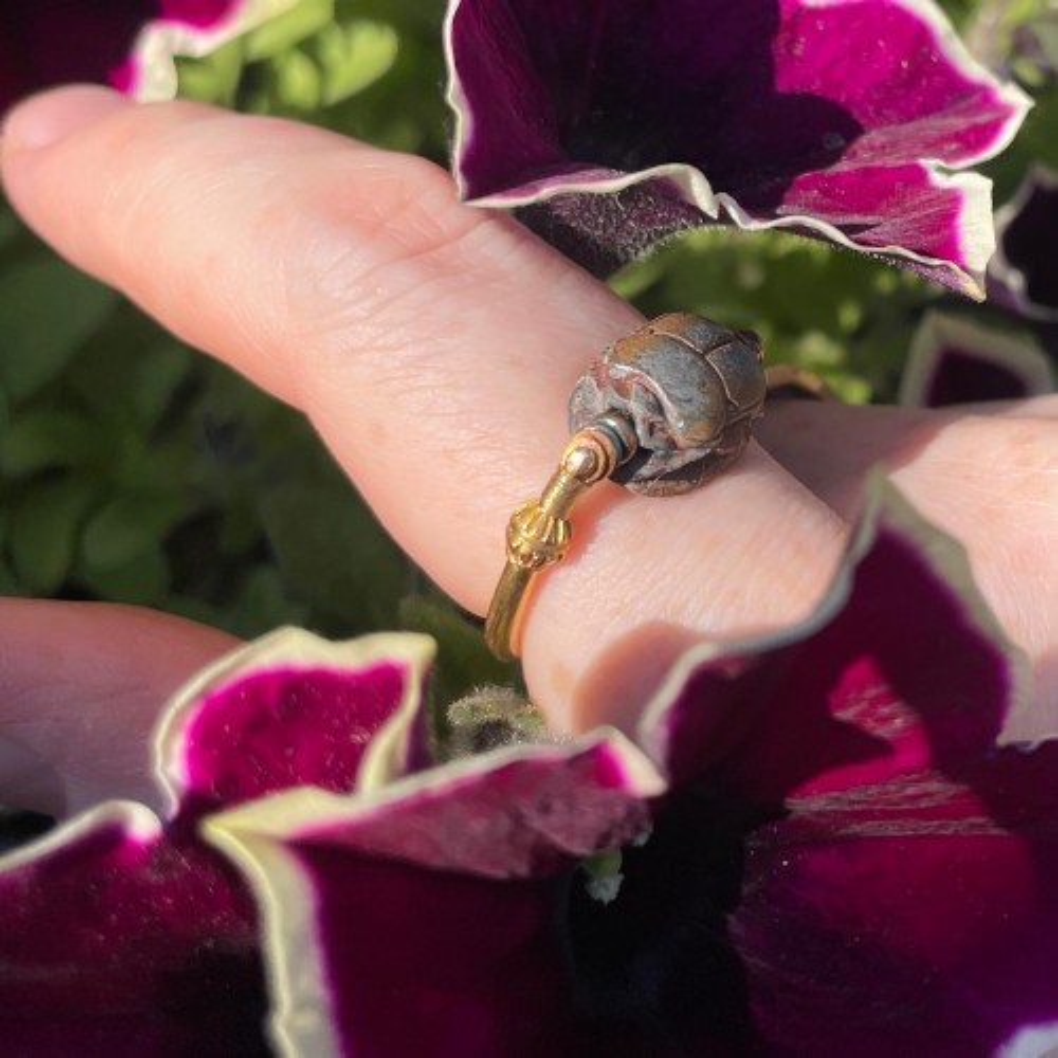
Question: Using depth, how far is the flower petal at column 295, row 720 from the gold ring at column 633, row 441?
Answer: Roughly 31 mm

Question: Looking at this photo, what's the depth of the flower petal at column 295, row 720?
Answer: Roughly 110 mm

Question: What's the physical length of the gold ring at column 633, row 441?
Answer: Roughly 24 mm

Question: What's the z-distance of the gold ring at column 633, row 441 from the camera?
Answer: Roughly 131 mm

